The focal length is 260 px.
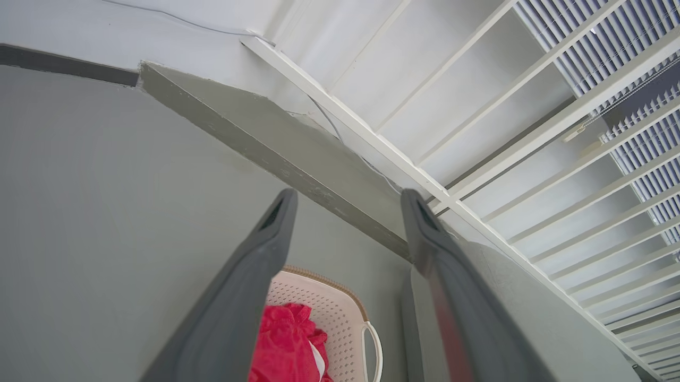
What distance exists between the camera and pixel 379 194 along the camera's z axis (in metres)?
1.00

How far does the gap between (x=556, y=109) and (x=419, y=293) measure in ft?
2.79

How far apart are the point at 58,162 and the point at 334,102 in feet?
2.09

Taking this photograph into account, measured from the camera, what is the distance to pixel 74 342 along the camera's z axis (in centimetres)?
33.9

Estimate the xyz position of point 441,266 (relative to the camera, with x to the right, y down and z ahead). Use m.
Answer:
(0.029, 0.023, 0.071)

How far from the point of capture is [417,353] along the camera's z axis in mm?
598

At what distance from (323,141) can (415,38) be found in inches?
18.84

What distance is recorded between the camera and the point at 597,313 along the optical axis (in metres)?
1.32

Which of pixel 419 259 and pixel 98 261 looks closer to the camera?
pixel 419 259

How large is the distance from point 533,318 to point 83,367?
795mm

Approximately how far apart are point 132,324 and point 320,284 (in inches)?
12.27

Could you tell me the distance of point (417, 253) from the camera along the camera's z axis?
0.09 m

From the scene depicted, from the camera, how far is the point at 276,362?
1.293 ft

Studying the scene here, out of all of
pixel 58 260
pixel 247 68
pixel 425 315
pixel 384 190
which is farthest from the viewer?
pixel 384 190

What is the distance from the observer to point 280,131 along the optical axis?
2.761ft

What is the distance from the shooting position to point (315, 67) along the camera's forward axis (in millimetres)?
907

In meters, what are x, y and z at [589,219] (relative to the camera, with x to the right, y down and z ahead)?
(1.023, 0.151, 1.007)

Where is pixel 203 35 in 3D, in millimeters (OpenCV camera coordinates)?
(-338, -372, 645)

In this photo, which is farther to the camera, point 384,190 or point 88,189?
point 384,190

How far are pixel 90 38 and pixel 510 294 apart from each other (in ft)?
3.54

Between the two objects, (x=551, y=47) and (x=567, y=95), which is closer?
(x=551, y=47)

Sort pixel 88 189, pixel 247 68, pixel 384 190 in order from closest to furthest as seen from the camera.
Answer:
pixel 88 189
pixel 247 68
pixel 384 190

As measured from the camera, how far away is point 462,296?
0.207 feet
